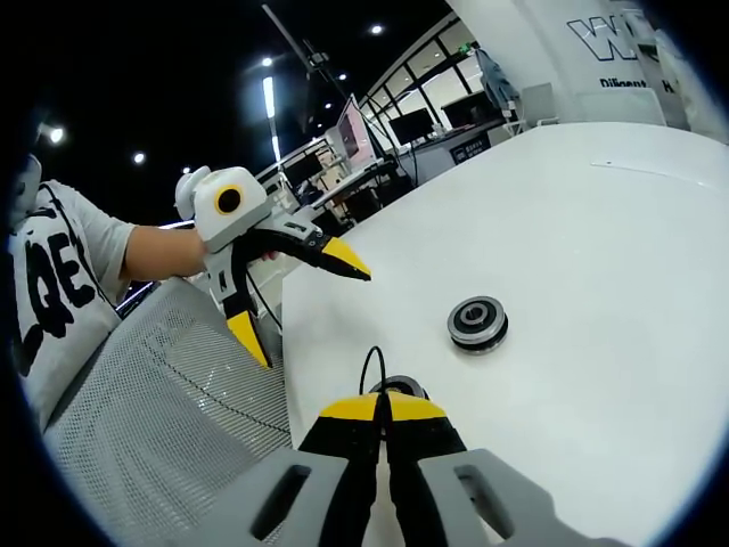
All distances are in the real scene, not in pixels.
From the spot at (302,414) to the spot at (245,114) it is four hundred seven centimetres.
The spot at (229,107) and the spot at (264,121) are eighty-eight centimetres apart.
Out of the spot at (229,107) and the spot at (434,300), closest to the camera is the spot at (434,300).
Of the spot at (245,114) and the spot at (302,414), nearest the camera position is the spot at (302,414).
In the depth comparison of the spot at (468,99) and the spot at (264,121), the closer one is the spot at (468,99).
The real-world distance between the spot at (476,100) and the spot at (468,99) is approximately fifteen centimetres.
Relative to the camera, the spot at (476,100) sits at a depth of two hundred nine centimetres.
